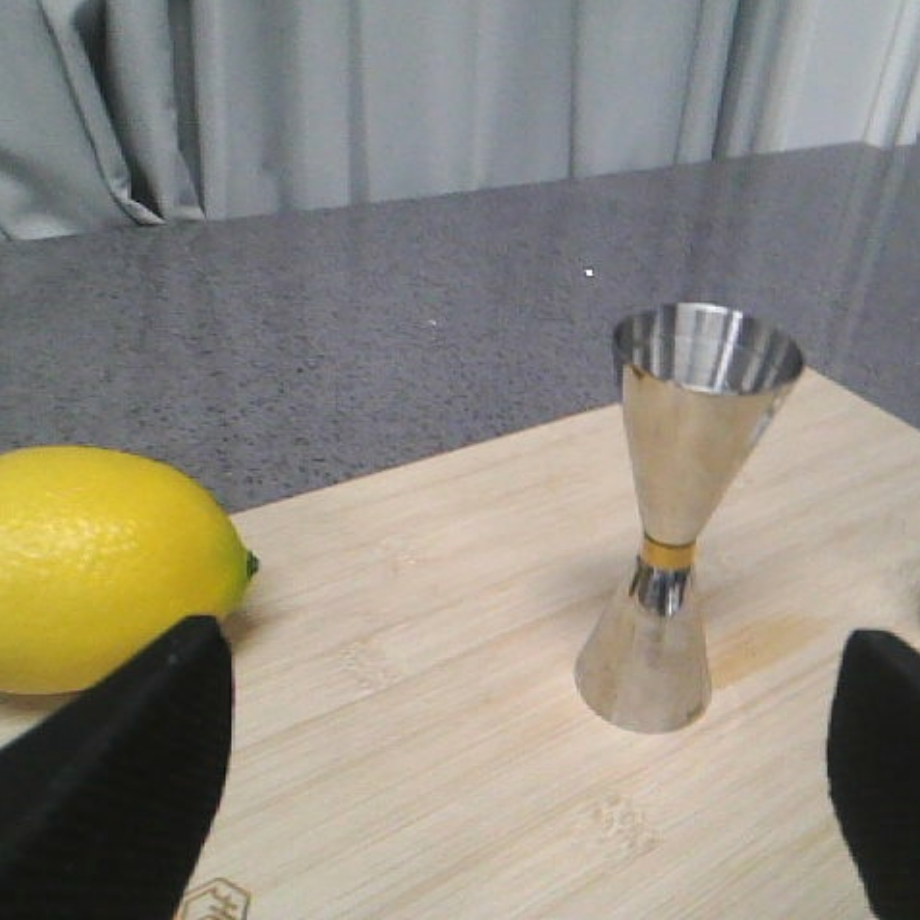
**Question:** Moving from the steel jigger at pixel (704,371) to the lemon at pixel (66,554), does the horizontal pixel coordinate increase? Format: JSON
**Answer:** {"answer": "no"}

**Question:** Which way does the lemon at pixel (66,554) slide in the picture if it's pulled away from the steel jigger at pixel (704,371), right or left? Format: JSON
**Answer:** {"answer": "left"}

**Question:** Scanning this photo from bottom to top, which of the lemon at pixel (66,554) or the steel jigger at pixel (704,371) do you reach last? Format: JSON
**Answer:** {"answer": "the steel jigger"}

